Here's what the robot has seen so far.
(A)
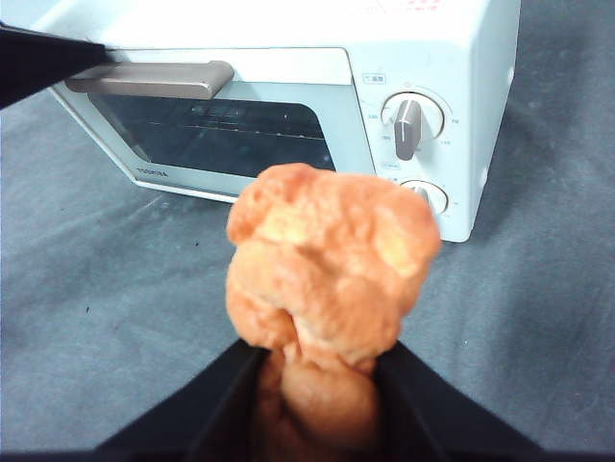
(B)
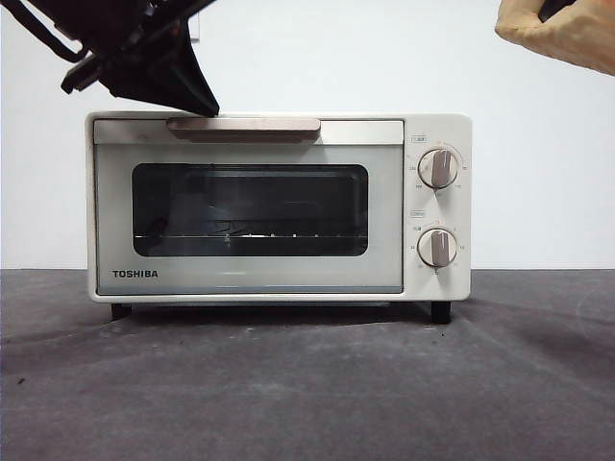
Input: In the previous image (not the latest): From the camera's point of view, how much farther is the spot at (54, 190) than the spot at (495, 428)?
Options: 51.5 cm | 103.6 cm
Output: 51.5 cm
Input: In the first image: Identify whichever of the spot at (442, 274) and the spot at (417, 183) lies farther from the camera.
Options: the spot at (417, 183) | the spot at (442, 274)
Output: the spot at (442, 274)
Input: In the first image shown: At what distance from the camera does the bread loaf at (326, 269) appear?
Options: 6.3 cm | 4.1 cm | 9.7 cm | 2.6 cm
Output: 9.7 cm
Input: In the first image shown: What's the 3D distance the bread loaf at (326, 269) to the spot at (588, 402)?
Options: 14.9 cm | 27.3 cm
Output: 27.3 cm
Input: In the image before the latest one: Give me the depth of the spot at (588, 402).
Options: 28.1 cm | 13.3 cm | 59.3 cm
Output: 28.1 cm
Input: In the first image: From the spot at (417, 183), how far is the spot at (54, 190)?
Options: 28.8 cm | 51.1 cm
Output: 51.1 cm
